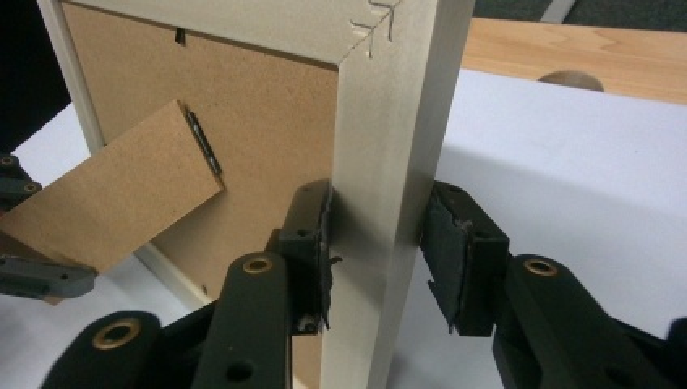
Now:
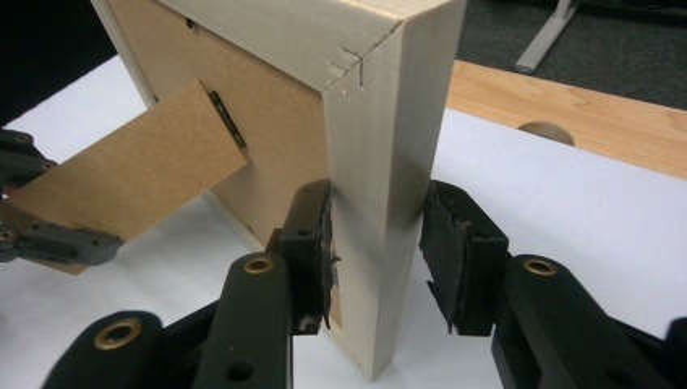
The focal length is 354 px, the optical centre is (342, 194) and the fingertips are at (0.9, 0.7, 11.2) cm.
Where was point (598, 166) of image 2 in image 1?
[633, 110]
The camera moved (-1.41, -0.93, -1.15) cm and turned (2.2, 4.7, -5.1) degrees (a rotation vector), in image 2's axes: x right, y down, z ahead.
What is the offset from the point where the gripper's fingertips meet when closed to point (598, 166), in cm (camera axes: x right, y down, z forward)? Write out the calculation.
In image 1: (633, 110)
Lens distortion: small
Corrected for the turn = (633, 110) rotated by (-2.2, -4.7, 5.1) degrees = (591, 152)
Parallax in y = 152 - 166 = -14 px
Pixels from centre = 152 - 194 = -42 px
Depth = (focal length * move down - pixels from centre * move ahead) / parallax = (354 * (-0.93) - (-42) * (-1.15)) / (-14) = (-329.22 - 48.3) / (-14) = -377.52 / (-14) = 27.0 cm
Right of the camera ≈ 19.8 cm
Down from the camera ≈ -2.1 cm
Offset = (right, down, depth) - fingertips = (19.8, -2.1, 27.0) - (0.9, 0.7, 11.2) = (18.9, -2.8, 15.8) cm
Would the fingertips close on that exact spot? no
